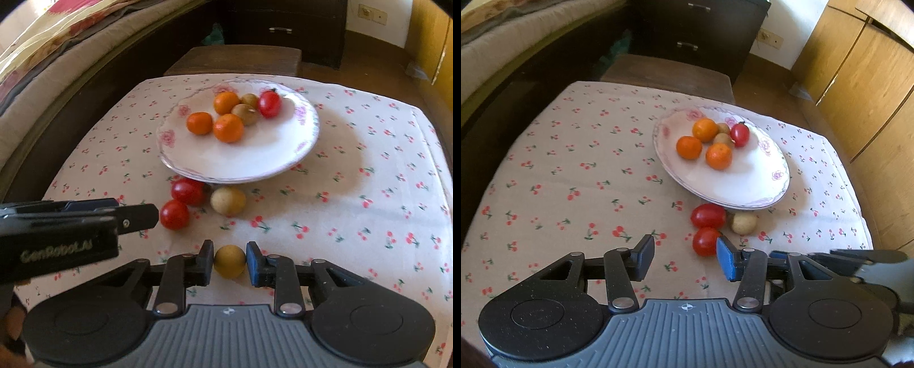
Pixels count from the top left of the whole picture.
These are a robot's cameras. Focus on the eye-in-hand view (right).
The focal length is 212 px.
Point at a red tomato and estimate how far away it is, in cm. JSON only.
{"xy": [740, 134], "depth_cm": 29.5}
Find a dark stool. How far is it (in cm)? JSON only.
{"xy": [671, 72], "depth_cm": 41.8}
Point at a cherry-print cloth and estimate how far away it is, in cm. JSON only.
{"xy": [574, 175], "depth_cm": 21.8}
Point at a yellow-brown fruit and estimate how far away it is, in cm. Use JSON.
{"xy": [743, 223], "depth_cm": 21.7}
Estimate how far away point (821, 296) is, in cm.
5.5
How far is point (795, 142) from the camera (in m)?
0.378
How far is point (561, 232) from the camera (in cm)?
17.9
